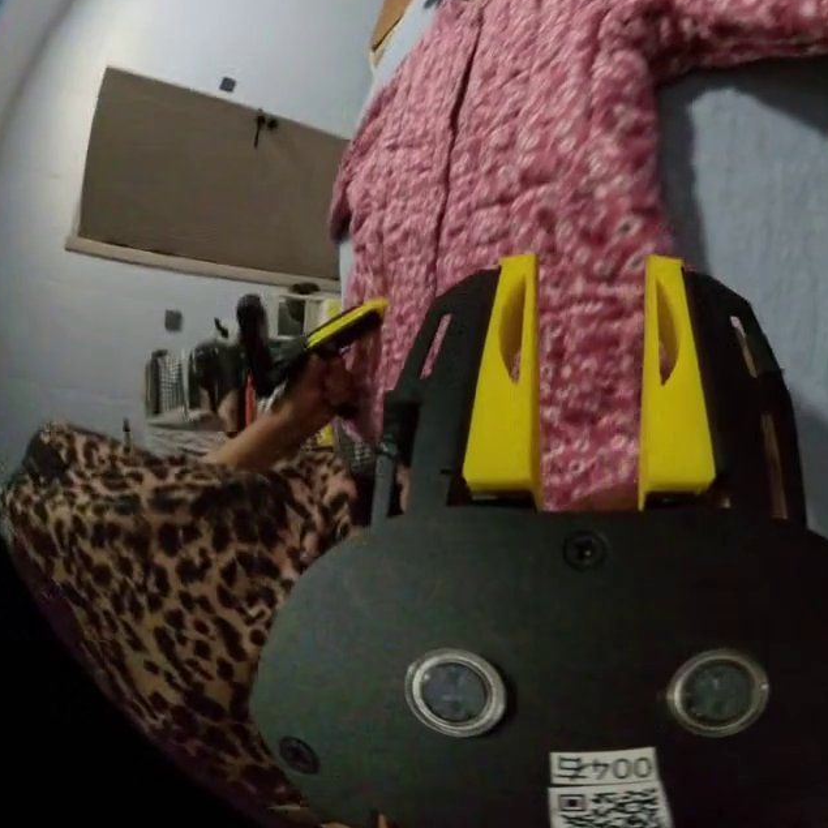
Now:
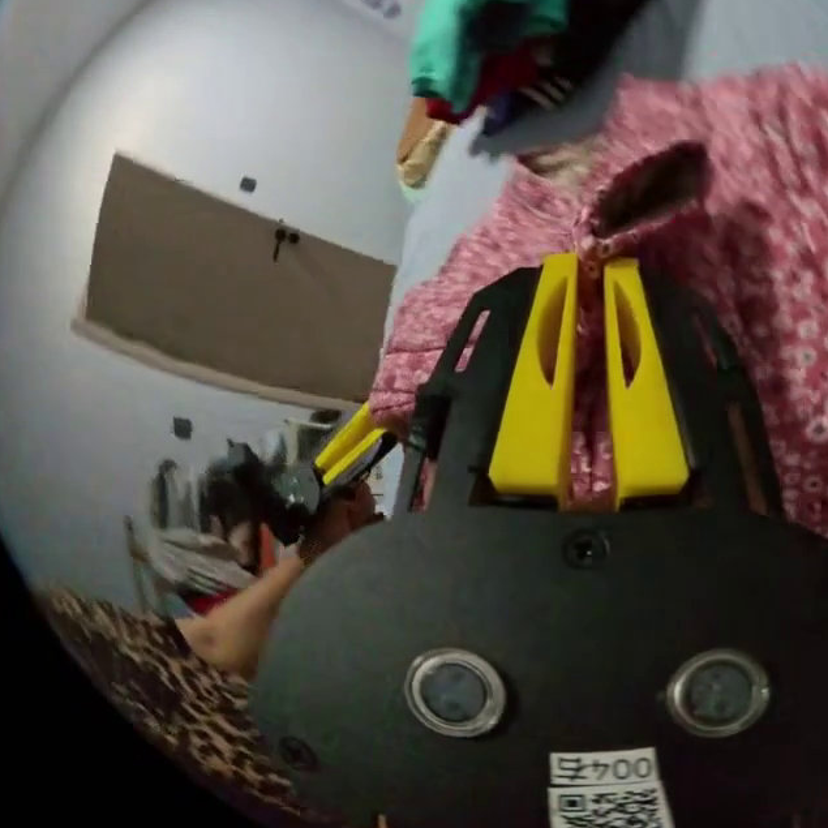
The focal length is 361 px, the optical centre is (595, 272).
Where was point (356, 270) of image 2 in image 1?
[329, 150]
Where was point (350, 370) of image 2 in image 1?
[318, 241]
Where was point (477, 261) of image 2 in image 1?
[404, 74]
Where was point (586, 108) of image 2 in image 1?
out of view
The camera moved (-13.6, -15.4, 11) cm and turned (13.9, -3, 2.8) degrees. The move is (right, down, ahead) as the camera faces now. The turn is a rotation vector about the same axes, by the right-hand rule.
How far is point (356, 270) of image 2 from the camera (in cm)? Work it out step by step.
Same point in image 1: (329, 150)
Lens distortion: too large to triangulate
Depth ~ 131.7 cm
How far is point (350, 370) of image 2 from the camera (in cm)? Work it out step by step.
Same point in image 1: (318, 241)
Lens distortion: too large to triangulate
Depth ~ 124.5 cm
